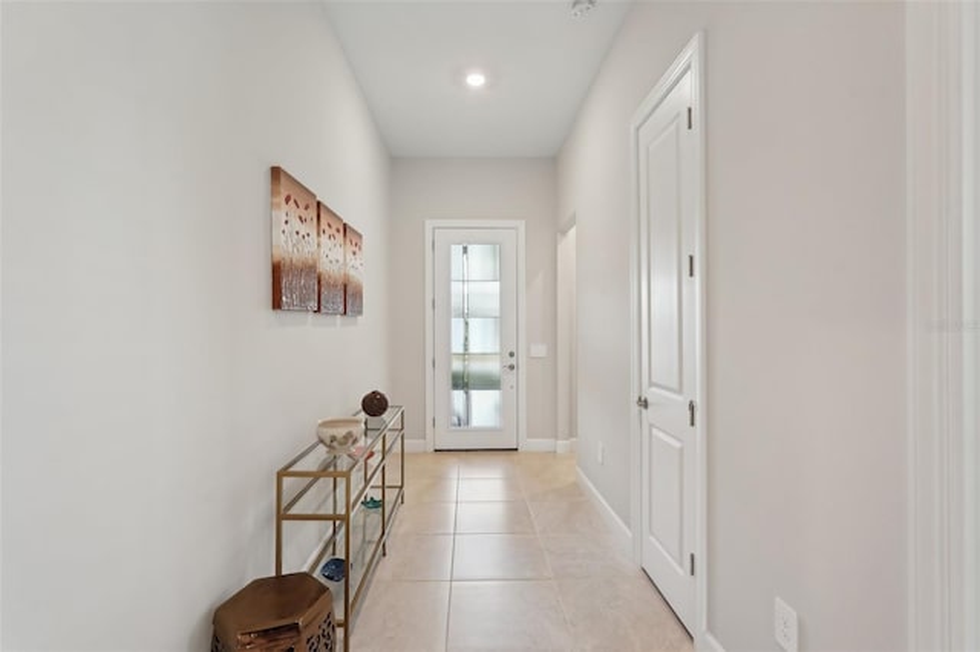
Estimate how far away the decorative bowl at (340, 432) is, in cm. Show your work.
Edge pixels: (316, 434), (364, 434)
Real size ≈ 20.6 cm
Apparent size = 364 − 316 = 48 px
Focal length ≈ 480 px
Depth = focal length × real size ÷ apparent size = 480 × 20.6 ÷ 48 = 206.0 cm
